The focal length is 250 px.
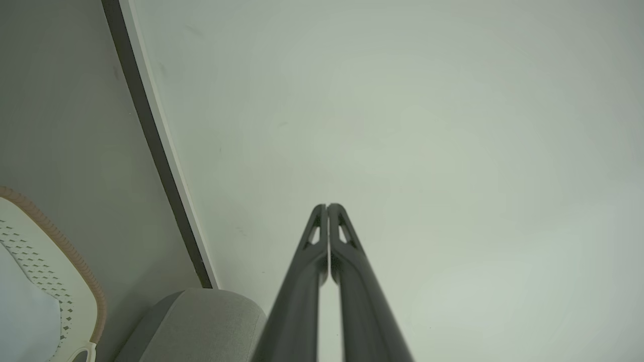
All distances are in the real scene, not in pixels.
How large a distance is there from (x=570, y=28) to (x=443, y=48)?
0.871 ft

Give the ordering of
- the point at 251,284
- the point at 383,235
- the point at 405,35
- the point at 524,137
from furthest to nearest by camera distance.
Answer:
the point at 251,284 → the point at 383,235 → the point at 524,137 → the point at 405,35

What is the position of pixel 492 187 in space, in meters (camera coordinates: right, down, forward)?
(0.477, -0.011, 0.679)

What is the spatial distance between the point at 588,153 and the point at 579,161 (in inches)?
1.07

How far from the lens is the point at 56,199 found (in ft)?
1.39

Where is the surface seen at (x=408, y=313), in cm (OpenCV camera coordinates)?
(34.8, 49.9, 98.5)

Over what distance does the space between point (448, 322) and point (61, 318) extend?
1189mm

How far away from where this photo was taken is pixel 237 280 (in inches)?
36.31

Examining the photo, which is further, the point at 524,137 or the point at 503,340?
the point at 503,340

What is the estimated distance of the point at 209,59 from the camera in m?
0.54

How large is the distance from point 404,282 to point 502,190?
45.0cm

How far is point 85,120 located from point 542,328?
1704 mm

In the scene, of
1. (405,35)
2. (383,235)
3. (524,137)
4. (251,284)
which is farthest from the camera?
(251,284)

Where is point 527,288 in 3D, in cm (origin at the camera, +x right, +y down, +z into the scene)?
(75.7, 36.2, 87.8)

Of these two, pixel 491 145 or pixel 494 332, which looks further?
pixel 494 332

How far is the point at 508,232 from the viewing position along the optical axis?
752 mm

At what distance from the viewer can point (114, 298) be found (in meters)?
0.55

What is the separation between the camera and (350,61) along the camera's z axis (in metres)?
0.54

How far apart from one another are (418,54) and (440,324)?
102.6 cm

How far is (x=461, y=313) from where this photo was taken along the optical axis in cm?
97.3

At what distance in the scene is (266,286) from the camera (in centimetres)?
92.9

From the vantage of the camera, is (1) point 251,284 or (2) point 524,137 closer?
(2) point 524,137

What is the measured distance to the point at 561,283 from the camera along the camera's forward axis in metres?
0.86
